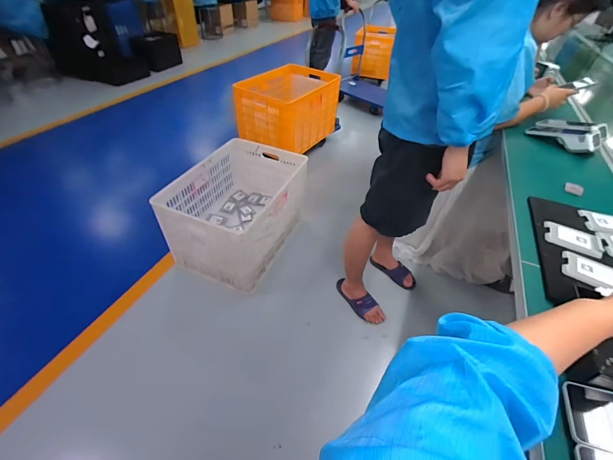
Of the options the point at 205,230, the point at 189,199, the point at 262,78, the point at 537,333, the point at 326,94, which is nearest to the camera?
the point at 537,333

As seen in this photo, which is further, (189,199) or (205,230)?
(189,199)

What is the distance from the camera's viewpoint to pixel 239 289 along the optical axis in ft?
4.76

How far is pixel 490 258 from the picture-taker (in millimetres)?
1450

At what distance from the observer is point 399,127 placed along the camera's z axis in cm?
80.4

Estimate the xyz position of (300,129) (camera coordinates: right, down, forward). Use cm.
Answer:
(-4.4, -69.6, 205.0)

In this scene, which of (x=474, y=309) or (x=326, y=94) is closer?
(x=474, y=309)

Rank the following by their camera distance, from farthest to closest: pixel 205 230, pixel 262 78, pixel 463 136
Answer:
1. pixel 262 78
2. pixel 205 230
3. pixel 463 136

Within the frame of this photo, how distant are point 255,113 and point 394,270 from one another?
137.1 centimetres

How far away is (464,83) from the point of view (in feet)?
1.88

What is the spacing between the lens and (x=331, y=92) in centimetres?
214.8

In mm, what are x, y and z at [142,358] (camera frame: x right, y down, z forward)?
(-742, 582, 1338)

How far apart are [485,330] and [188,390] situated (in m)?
1.49

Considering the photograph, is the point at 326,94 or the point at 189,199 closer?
the point at 189,199

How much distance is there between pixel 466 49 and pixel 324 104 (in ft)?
5.64

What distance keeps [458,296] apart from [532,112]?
2.794ft

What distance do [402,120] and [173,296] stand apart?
1282 mm

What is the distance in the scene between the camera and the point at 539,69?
4.924ft

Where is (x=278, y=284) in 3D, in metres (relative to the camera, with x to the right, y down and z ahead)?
(-0.138, 0.268, 1.459)

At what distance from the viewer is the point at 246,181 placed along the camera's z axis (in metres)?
1.86

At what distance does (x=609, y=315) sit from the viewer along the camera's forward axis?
0.36 meters

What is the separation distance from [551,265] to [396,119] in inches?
19.55

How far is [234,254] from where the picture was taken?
1.29m
